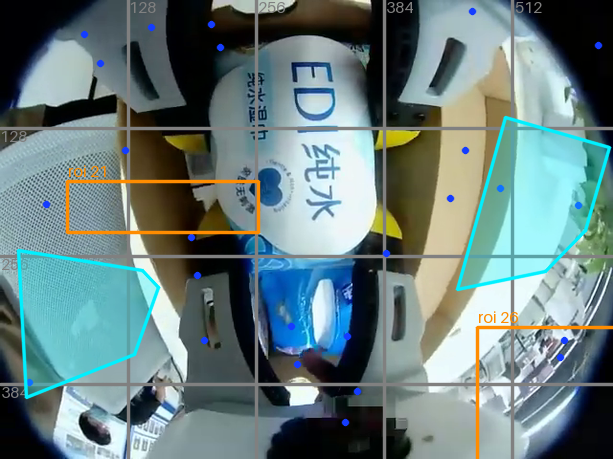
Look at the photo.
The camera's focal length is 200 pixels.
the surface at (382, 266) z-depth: 9.3 centimetres
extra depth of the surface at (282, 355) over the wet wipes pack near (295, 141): 12.8 centimetres
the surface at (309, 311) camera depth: 15.2 centimetres
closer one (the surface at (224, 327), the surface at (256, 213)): The surface at (224, 327)
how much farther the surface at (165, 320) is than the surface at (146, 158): 16.8 centimetres
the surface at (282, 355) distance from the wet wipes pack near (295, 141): 21.9 centimetres
